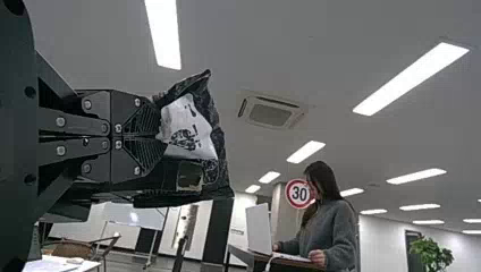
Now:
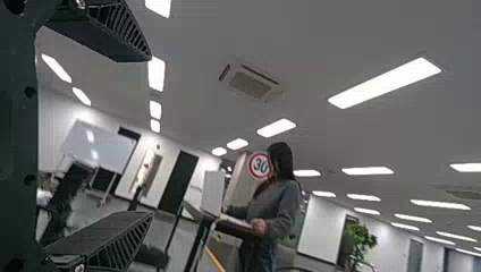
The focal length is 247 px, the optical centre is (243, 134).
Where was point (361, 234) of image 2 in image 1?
[430, 249]
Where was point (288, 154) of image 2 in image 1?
[329, 172]
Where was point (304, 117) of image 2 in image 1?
[332, 134]
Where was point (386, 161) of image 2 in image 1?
[434, 162]
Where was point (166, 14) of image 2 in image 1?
[178, 66]
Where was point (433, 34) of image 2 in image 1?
[448, 17]
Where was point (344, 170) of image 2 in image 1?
[389, 181]
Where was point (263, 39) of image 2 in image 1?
[273, 67]
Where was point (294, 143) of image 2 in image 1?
[328, 163]
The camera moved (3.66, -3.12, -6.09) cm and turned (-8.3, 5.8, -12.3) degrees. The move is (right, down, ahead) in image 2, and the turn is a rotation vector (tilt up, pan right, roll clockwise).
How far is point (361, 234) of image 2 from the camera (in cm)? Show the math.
Same point in image 1: (430, 249)
Lens distortion: small
With the camera's turn undone = (430, 249) rotated by (8.3, -5.8, 12.3) degrees = (363, 232)
Shift in x = 363 - 361 = 2 px, too small to triangulate
Depth ≈ 687.5 cm
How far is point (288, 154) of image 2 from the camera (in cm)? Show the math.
Same point in image 1: (329, 172)
Lens distortion: small
With the camera's turn undone = (329, 172) rotated by (8.3, -5.8, 12.3) degrees = (295, 150)
Shift in x = 295 - 288 = 7 px, too small to triangulate
Depth ≈ 184.9 cm
